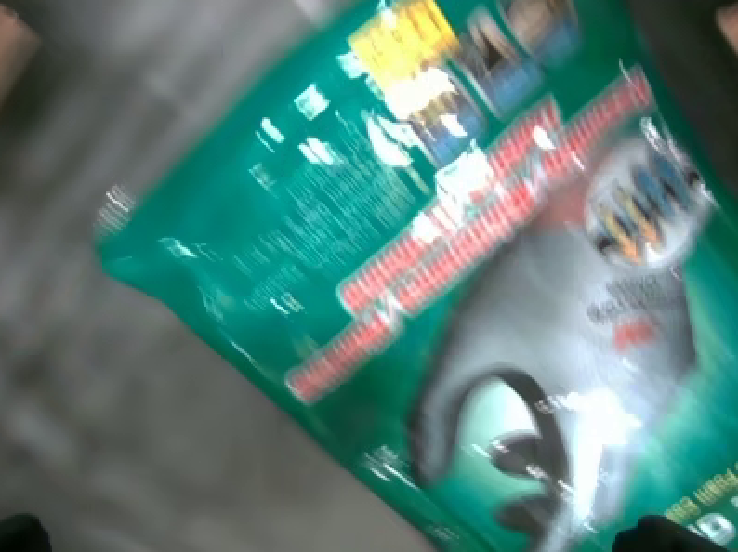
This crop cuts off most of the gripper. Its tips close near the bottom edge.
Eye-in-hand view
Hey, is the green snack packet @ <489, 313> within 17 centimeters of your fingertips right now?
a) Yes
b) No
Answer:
a
